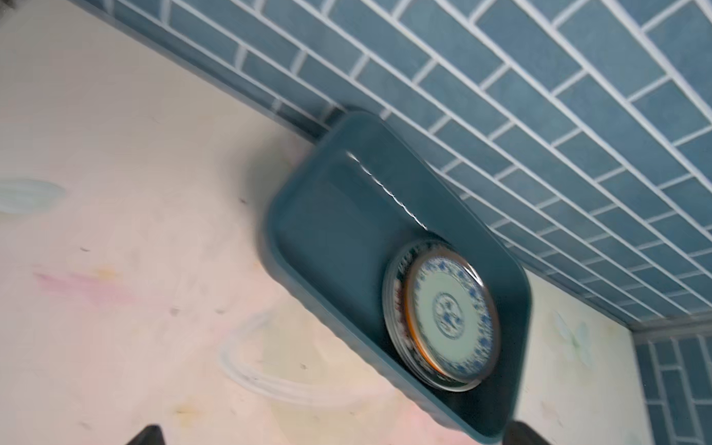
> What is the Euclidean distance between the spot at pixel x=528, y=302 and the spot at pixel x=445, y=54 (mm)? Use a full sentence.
The vector from the spot at pixel x=528, y=302 to the spot at pixel x=445, y=54 has a length of 329 millimeters.
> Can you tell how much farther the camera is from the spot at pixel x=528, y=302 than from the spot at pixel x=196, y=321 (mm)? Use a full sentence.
Taking the spot at pixel x=196, y=321 as the reference, the spot at pixel x=528, y=302 is farther away by 174 millimeters.
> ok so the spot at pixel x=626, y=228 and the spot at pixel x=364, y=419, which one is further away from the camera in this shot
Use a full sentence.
Comparing how far the spot at pixel x=626, y=228 and the spot at pixel x=364, y=419 are from the camera, the farther is the spot at pixel x=626, y=228.
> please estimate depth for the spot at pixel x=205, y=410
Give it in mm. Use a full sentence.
The spot at pixel x=205, y=410 is at a depth of 294 millimeters.
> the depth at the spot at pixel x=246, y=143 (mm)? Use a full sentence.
The camera is separated from the spot at pixel x=246, y=143 by 407 millimeters.
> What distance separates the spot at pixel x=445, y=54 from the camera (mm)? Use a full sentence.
The depth at the spot at pixel x=445, y=54 is 350 millimeters.
